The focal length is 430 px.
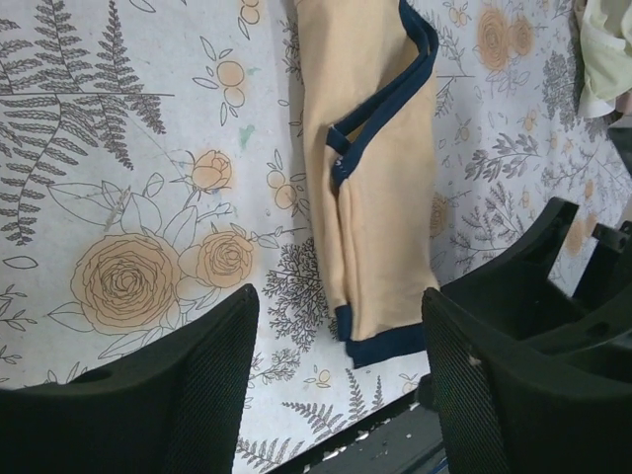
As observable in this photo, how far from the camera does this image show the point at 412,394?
282mm

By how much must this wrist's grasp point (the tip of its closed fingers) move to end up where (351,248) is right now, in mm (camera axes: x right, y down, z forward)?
(8, -15, 54)

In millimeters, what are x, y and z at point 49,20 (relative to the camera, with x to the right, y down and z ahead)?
(-91, -75, 153)

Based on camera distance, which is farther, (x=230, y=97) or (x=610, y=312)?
(x=230, y=97)

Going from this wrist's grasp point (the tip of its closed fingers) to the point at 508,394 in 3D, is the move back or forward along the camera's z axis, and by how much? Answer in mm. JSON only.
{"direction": "back", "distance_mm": 78}

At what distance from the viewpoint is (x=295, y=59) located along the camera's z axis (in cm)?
20.9

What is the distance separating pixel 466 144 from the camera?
292 millimetres

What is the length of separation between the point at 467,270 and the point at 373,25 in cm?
18.3

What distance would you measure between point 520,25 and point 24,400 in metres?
0.381

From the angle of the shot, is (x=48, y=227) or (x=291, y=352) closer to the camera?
(x=48, y=227)

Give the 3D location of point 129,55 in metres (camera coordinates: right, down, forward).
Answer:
(-0.071, -0.069, 0.168)

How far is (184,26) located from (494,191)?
0.241 meters

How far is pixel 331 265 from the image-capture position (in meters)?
0.200

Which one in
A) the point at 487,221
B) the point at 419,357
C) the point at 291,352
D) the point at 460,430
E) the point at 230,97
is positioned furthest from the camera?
the point at 487,221

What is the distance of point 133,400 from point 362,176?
0.166 m

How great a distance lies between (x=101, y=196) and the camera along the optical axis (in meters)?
0.166

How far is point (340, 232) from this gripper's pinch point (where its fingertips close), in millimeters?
58

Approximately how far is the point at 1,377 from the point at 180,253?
0.073 m

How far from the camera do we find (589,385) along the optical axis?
6.4 centimetres

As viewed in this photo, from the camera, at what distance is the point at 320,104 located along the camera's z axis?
199mm

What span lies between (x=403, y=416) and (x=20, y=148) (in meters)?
0.250

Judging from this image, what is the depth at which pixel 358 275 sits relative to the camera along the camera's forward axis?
20.8cm

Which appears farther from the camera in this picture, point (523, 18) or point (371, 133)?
point (523, 18)

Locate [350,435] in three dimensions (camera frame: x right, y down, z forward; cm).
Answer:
(2.1, 11.9, 25.1)

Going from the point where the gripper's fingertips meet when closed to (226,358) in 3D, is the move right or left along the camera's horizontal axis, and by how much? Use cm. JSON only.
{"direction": "left", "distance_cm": 3.2}

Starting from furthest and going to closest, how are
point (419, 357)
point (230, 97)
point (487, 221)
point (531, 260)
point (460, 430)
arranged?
point (487, 221)
point (419, 357)
point (531, 260)
point (230, 97)
point (460, 430)

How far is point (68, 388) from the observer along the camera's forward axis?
0.068 metres
